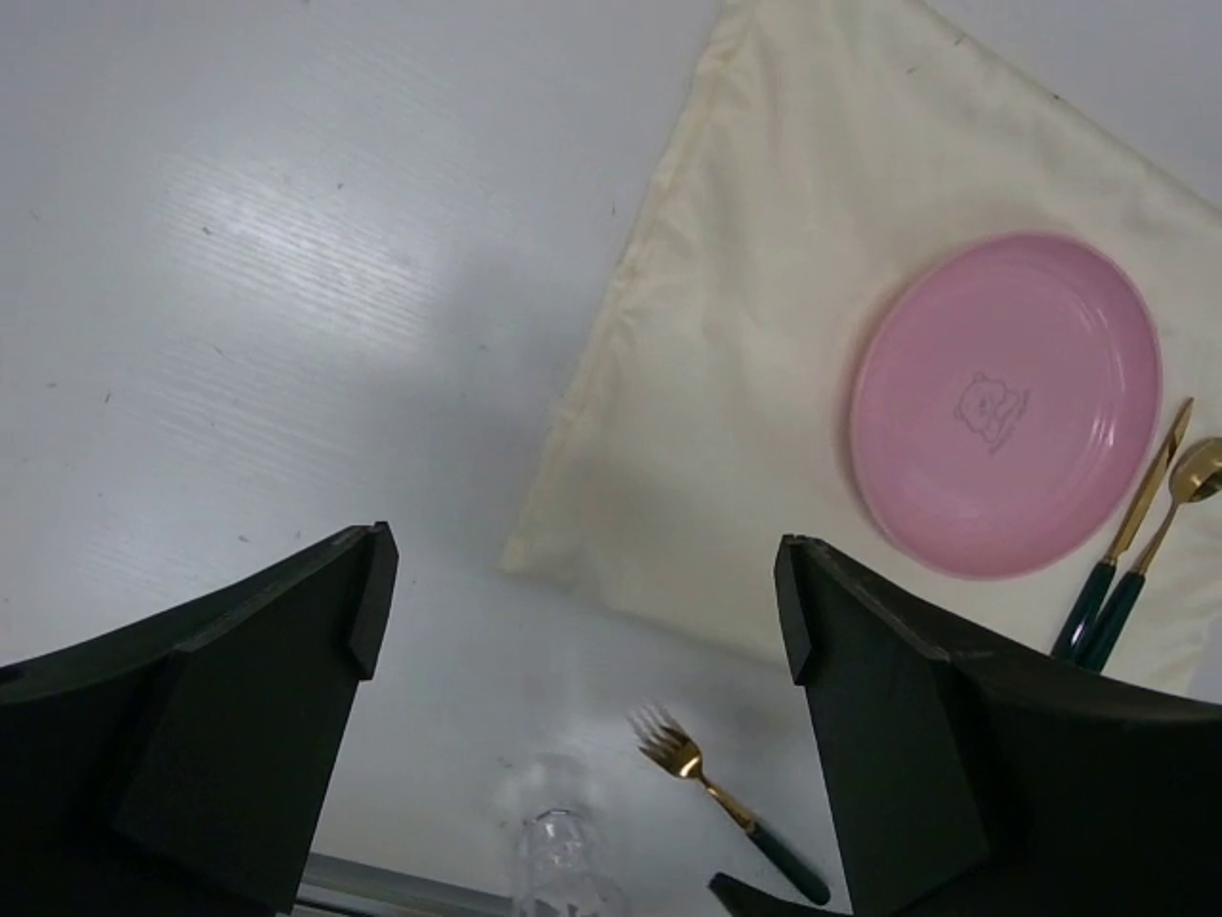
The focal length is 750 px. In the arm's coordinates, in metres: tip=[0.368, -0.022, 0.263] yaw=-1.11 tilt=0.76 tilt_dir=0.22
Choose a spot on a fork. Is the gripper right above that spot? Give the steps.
Fork: pixel (736, 807)
Where the gripper would land: (495, 426)
Offset right in the picture ≈ 0.146 m
Offset up in the picture ≈ -0.240 m
Picture right, in the arm's axes = (cos(yaw), sin(yaw)) = (cos(-1.11), sin(-1.11)) = (0.445, -0.896)
Picture up, in the arm's axes = (-sin(yaw), cos(yaw)) = (0.896, 0.445)
Move = offset right × picture right + offset up × picture up = 0.146 × (0.445, -0.896) + (-0.240) × (0.896, 0.445) = (-0.150, -0.238) m
Target = tip + move = (0.368, -0.022) + (-0.150, -0.238) = (0.218, -0.260) m
Length of the move = √((-0.150)² + (-0.238)²) = 0.281 m
Lined up (within 0.02 m)? 0.281 ≥ 0.02, so no
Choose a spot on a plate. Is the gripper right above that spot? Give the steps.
Plate: pixel (1007, 404)
Where the gripper would land: (495, 426)
Offset right in the picture ≈ 0.300 m
Offset up in the picture ≈ 0.012 m
Picture right, in the arm's axes = (cos(yaw), sin(yaw)) = (cos(-1.11), sin(-1.11)) = (0.445, -0.896)
Picture up, in the arm's axes = (-sin(yaw), cos(yaw)) = (0.896, 0.445)
Move = offset right × picture right + offset up × picture up = 0.300 × (0.445, -0.896) + 0.012 × (0.896, 0.445) = (0.144, -0.263) m
Target = tip + move = (0.368, -0.022) + (0.144, -0.263) = (0.512, -0.285) m
Length of the move = √(0.144² + (-0.263)²) = 0.300 m
Lined up (within 0.02 m)? 0.300 ≥ 0.02, so no
